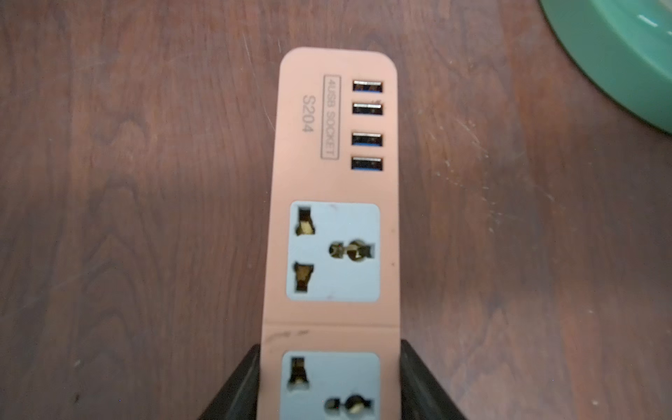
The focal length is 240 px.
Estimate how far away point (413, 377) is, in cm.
6.5
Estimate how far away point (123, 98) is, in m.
0.12
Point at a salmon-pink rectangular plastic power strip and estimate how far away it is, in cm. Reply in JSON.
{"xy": [333, 174], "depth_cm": 7.9}
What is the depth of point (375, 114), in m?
0.09
